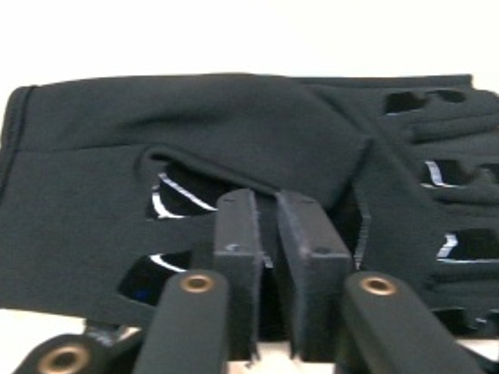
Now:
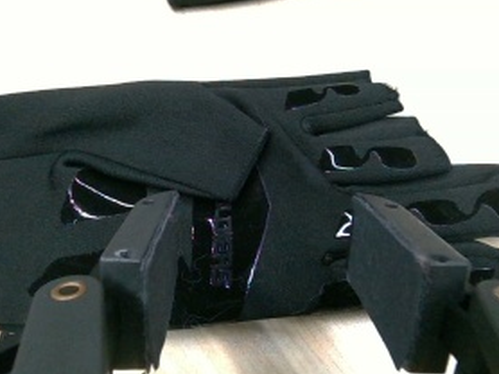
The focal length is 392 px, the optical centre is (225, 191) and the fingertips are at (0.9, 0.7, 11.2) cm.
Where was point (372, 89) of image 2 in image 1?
[478, 96]
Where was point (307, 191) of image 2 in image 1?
[408, 207]
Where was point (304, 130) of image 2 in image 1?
[404, 138]
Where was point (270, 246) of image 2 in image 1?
[365, 261]
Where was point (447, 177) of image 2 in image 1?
out of view
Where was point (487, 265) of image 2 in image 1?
out of view
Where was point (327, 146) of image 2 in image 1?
[431, 158]
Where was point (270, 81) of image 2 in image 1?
[366, 81]
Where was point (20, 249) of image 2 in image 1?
[106, 243]
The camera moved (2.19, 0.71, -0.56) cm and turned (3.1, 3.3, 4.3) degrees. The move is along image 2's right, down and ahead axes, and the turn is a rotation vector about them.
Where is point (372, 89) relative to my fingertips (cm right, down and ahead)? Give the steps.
Match in image 1: (478, 96)
Lens distortion: small
Without the rotation = (478, 96) rotated by (-3.1, -3.3, -4.3) degrees = (438, 104)
Shift in x = 438 - 372 = 66 px
Pixels from centre = 438 - 225 = 213 px
Depth = (focal length * move right - pixels from centre * move ahead) / shift = (392 * 2.19 - 213 * (-0.56)) / 66 = (858.48 - (-119.28)) / 66 = 977.76 / 66 = 14.8 cm
Right of the camera = (x - centre x) * depth / focal length = (372 - 225) * 14.8 / 392 = 5.5 cm
Down from the camera = (y - centre y) * depth / focal length = (89 - 191) * 14.8 / 392 = -3.9 cm
Offset = (right, down, depth) - fingertips = (5.5, -3.9, 14.8) - (0.9, 0.7, 11.2) = (4.6, -4.6, 3.6) cm
Between the fingers? no
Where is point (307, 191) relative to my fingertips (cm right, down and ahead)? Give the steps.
Match in image 1: (408, 207)
Lens distortion: small
Without the rotation = (408, 207) rotated by (-3.1, -3.3, -4.3) degrees = (383, 215)
Shift in x = 383 - 307 = 76 px
Pixels from centre = 383 - 225 = 158 px
Depth = (focal length * move right - pixels from centre * move ahead) / shift = (392 * 2.19 - 158 * (-0.56)) / 76 = (858.48 - (-88.48)) / 76 = 946.96 / 76 = 12.5 cm
Right of the camera = (x - centre x) * depth / focal length = (307 - 225) * 12.5 / 392 = 2.6 cm
Down from the camera = (y - centre y) * depth / focal length = (191 - 191) * 12.5 / 392 = 0.0 cm
Offset = (right, down, depth) - fingertips = (2.6, 0.0, 12.5) - (0.9, 0.7, 11.2) = (1.7, -0.7, 1.3) cm
Between the fingers? maybe
